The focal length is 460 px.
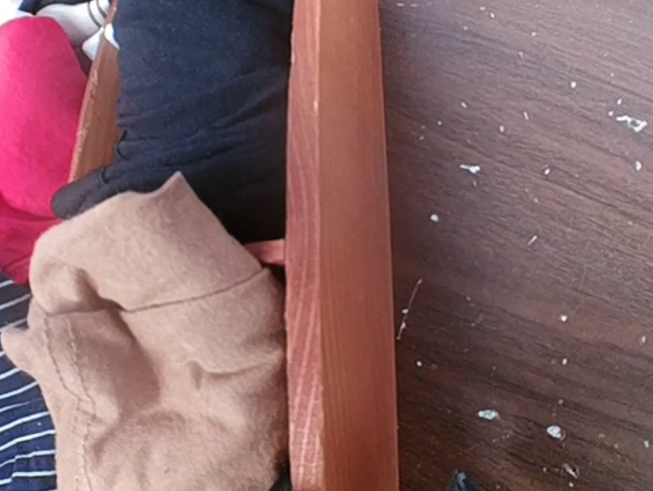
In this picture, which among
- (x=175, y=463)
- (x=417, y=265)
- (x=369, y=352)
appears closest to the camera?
(x=175, y=463)

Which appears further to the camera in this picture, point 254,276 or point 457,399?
point 457,399

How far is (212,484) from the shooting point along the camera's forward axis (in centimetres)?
8.2

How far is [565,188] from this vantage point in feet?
0.374

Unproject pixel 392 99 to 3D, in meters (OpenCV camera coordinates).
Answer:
(0.021, -0.047, 0.142)

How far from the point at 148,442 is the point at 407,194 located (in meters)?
0.096

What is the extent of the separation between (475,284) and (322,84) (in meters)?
0.066

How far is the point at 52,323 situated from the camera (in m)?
0.085

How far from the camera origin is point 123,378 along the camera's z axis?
0.087 meters

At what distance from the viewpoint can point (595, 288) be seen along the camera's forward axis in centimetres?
10.6

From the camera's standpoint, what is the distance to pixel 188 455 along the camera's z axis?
0.084 metres

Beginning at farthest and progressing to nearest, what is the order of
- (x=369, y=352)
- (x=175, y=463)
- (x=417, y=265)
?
(x=417, y=265)
(x=369, y=352)
(x=175, y=463)

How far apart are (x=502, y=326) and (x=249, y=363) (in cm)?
6.8

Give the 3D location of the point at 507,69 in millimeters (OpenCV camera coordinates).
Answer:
(55, -55, 127)

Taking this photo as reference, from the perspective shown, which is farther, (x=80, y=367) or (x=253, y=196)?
(x=253, y=196)

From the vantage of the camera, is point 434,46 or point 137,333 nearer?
point 137,333

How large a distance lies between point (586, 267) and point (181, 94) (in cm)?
11.4

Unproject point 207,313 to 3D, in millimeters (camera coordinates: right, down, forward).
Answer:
(-23, 13, 86)

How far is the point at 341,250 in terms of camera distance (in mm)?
98

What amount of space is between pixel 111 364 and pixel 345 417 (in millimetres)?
50

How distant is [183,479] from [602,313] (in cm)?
10.8

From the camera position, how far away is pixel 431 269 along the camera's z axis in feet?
0.414

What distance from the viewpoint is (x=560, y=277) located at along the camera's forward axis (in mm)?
110
